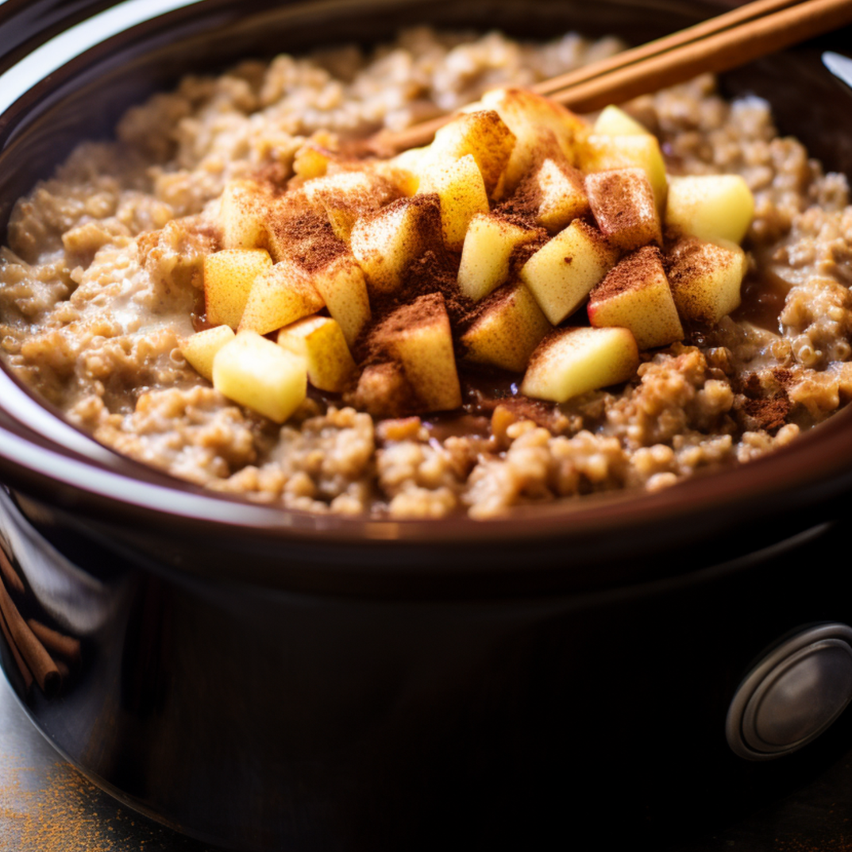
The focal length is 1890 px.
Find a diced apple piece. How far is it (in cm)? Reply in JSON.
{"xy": [580, 363], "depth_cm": 35.6}
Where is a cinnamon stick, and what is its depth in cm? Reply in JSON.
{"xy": [705, 28], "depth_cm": 41.6}
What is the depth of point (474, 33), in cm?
44.9
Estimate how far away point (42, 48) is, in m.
0.400
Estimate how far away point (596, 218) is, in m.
0.377
